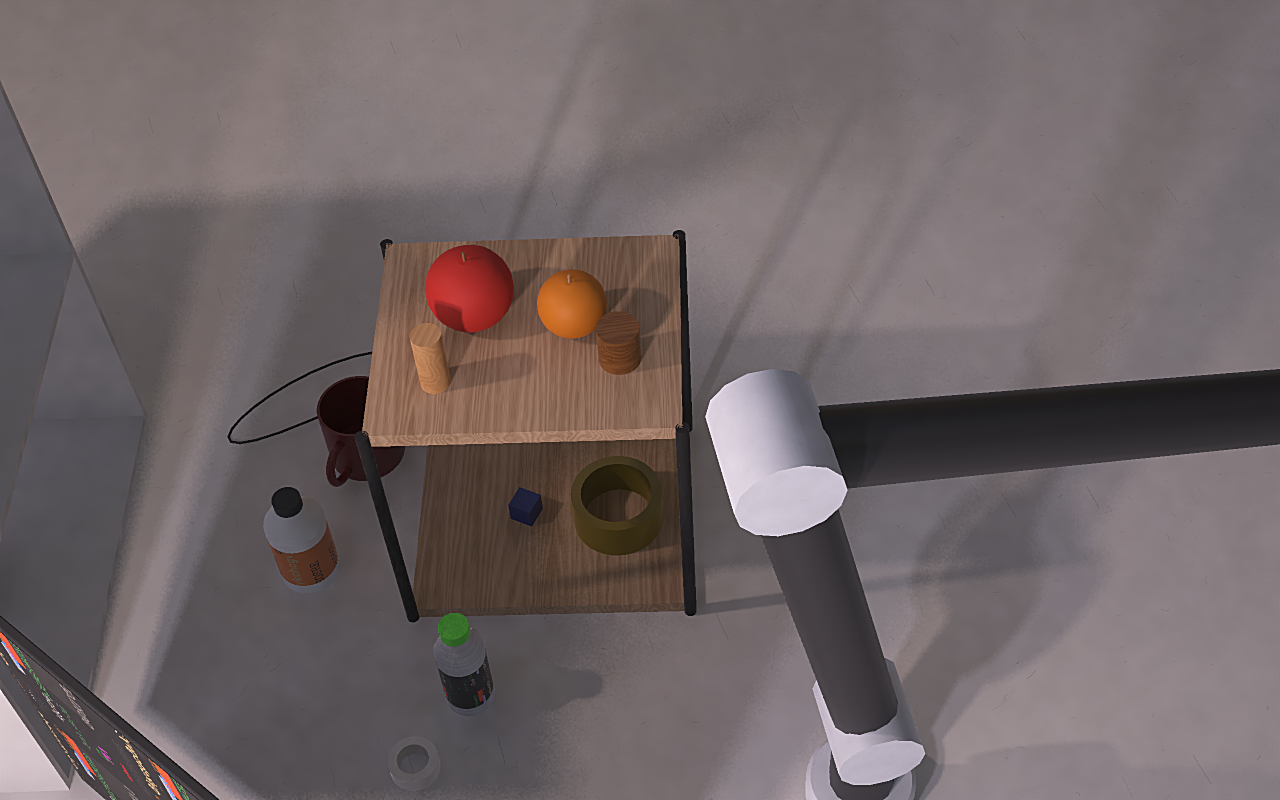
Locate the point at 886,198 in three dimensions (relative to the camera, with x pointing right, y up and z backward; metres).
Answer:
(0.312, 0.255, -2.174)

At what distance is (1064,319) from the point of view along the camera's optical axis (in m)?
2.036

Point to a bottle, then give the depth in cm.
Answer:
(301, 541), 177.5 cm

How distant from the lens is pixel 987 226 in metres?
2.136

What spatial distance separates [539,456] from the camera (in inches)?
75.80

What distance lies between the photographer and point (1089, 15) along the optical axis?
2.376m

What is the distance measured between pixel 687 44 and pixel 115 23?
0.826 m

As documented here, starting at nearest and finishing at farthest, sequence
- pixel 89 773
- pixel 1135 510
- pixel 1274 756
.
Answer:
1. pixel 89 773
2. pixel 1274 756
3. pixel 1135 510

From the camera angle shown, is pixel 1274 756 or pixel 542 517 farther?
pixel 542 517

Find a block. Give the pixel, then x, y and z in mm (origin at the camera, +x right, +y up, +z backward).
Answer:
(525, 506), at (-124, -115, -1851)

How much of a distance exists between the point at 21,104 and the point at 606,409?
121.1cm

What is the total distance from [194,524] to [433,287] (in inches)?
19.57

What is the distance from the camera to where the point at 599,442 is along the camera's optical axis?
1.934m

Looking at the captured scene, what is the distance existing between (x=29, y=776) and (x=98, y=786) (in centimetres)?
14.9

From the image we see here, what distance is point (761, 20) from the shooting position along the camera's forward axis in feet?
7.881

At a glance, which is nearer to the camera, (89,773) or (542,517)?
(89,773)

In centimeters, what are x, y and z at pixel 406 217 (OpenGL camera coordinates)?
(-29.9, 23.3, -219.3)

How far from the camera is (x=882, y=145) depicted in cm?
223.5

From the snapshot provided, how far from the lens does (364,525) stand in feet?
6.226
